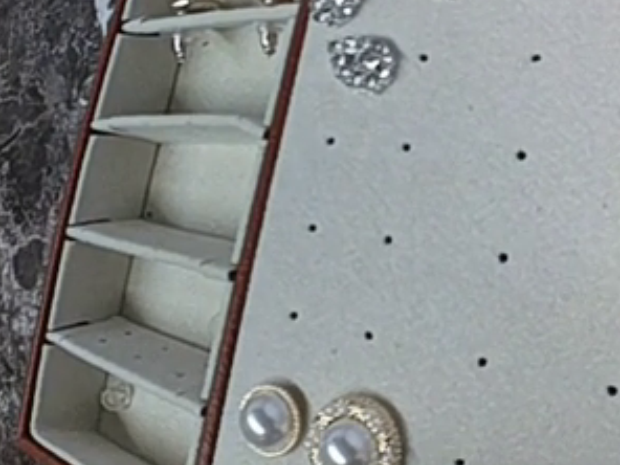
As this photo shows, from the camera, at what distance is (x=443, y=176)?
103mm

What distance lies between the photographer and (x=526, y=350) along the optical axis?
9.1 centimetres

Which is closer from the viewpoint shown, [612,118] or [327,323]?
[612,118]

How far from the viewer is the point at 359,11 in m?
0.117

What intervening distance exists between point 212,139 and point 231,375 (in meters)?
0.058

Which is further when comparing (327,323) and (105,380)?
(105,380)

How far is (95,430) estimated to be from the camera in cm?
16.7

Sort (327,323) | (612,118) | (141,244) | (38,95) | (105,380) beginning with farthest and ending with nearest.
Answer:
(38,95)
(105,380)
(141,244)
(327,323)
(612,118)

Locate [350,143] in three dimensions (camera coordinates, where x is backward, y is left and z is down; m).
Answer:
(-0.114, -0.007, -0.014)

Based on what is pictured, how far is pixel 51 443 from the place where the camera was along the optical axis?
0.148 m

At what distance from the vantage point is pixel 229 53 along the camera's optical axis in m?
0.162

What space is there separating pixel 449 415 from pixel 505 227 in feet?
0.089

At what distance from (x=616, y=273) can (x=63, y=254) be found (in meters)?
0.119

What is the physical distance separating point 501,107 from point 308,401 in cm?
5.3

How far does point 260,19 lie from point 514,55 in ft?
0.187

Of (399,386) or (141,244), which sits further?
(141,244)

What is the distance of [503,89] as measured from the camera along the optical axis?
9.9cm

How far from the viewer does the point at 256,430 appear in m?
0.112

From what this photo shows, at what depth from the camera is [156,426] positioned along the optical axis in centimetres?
15.6

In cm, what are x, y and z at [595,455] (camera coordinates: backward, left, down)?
(-8.3, -3.6, 2.8)

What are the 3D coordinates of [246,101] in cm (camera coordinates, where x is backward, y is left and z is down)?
(-15.7, 1.4, -2.9)

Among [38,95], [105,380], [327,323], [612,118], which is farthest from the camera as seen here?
[38,95]
